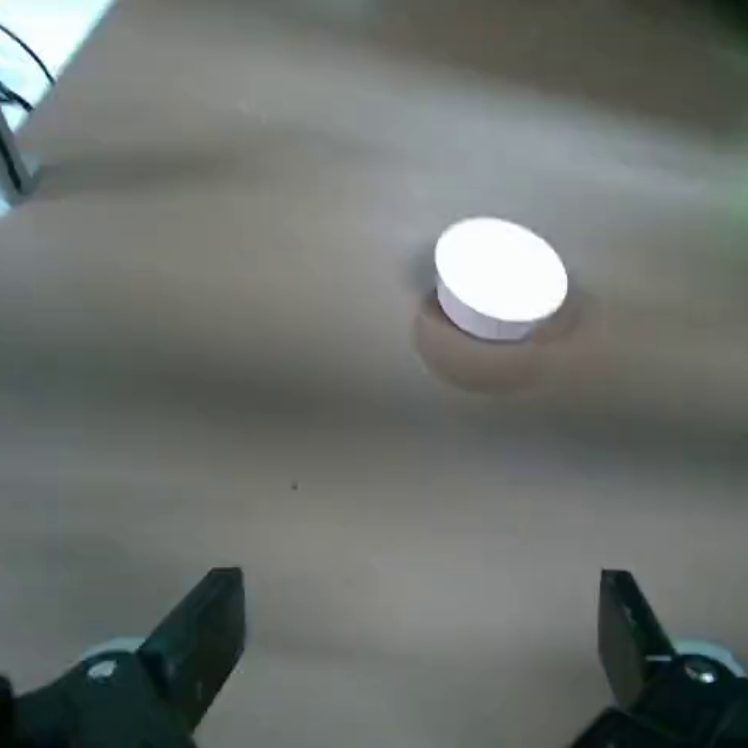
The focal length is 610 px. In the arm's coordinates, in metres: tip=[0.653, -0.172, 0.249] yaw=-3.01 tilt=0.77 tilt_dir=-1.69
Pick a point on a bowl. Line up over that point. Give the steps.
Bowl: pixel (497, 278)
Spot straight below the gripper: (355, 704)
Gap right in the picture ≈ 0.085 m
Gap up in the picture ≈ 0.325 m
Picture right, in the arm's axes = (cos(yaw), sin(yaw)) = (cos(-3.01), sin(-3.01)) = (-0.991, -0.131)
Picture up, in the arm's axes = (-sin(yaw), cos(yaw)) = (0.131, -0.991)
Move = gap right × picture right + gap up × picture up = 0.085 × (-0.991, -0.131) + 0.325 × (0.131, -0.991) = (-0.042, -0.333) m
Target = tip + move = (0.653, -0.172) + (-0.042, -0.333) = (0.611, -0.505) m
Distance to move = √((-0.042)² + (-0.333)²) = 0.336 m
Lined up before the move (within 0.02 m)? 0.336 ≥ 0.02, so no
